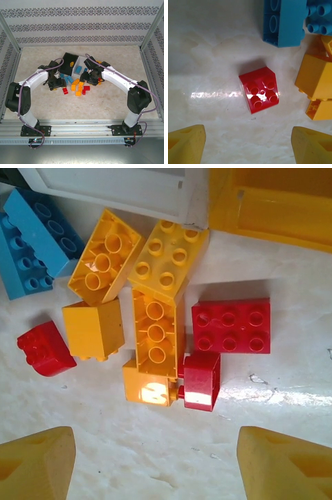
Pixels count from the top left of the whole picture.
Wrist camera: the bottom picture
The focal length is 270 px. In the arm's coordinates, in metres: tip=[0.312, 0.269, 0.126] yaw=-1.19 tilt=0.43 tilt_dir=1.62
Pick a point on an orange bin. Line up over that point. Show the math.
Orange bin: at (292, 199)
Going straight down, the gripper lands at: (213, 349)
Offset right in the picture ≈ 0.034 m
Offset up in the picture ≈ 0.083 m
Picture right, in the arm's axes = (cos(yaw), sin(yaw)) = (cos(-1.19), sin(-1.19)) = (0.372, -0.928)
Picture up, in the arm's axes = (-sin(yaw), cos(yaw)) = (0.928, 0.372)
Move = offset right * picture right + offset up * picture up = 0.034 * (0.372, -0.928) + 0.083 * (0.928, 0.372) = (0.090, -0.001) m
Target = tip + move = (0.312, 0.269) + (0.090, -0.001) = (0.402, 0.268) m
Length of the move = sqrt(0.090^2 + (-0.001)^2) = 0.090 m
Lined up to begin with (within 0.02 m)? 0.090 >= 0.02, so no
